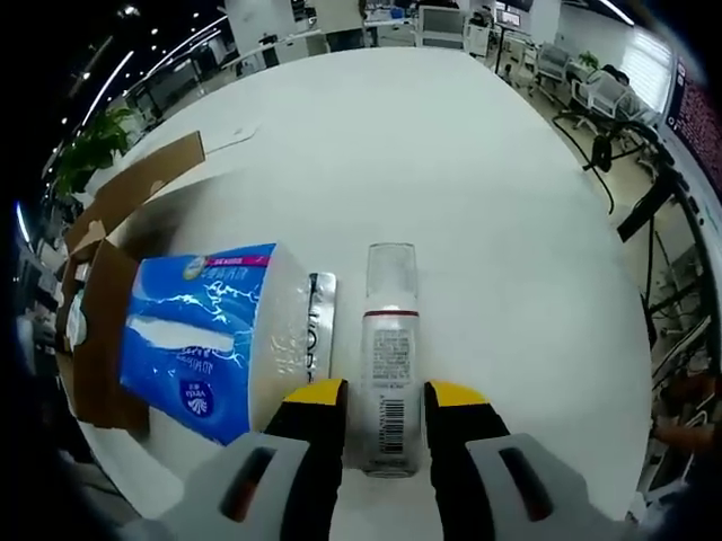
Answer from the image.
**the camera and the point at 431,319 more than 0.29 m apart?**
Nope.

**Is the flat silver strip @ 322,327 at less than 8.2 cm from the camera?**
Nope.

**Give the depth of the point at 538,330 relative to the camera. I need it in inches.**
5.3 in.

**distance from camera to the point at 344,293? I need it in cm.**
15.6 cm.

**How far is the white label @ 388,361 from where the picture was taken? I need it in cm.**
9.3 cm.

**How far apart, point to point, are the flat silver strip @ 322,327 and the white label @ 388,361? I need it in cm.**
5.9 cm.

